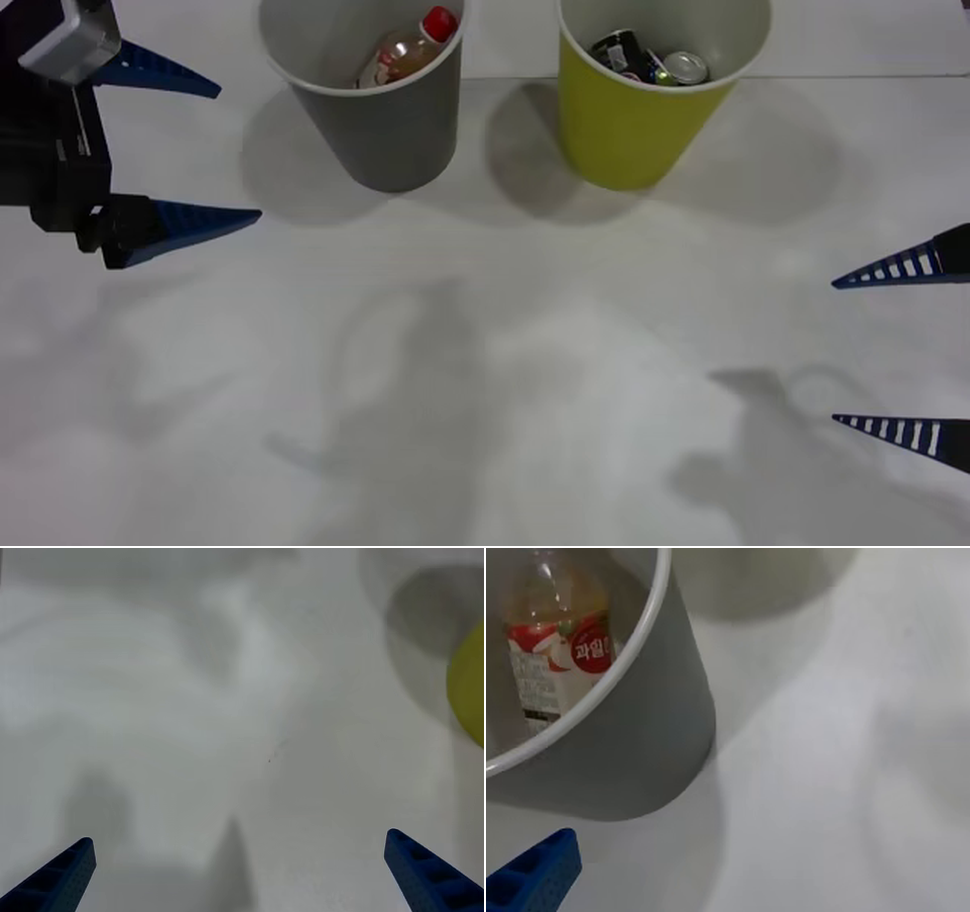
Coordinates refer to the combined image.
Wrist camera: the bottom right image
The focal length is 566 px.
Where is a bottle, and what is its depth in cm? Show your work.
Position in the image: (549, 616)
Opposite edges: (503, 622), (607, 598)
Apparent span = √((607 − 503)² + (622 − 598)²) = 107 px
Physical span ≈ 6.3 cm
Distance from the camera = focal length × physical span / apparent span = 566 × 6.3 / 107 = 33.3 cm
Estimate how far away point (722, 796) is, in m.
0.440
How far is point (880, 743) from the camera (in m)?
0.448
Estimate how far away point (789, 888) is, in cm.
41.1
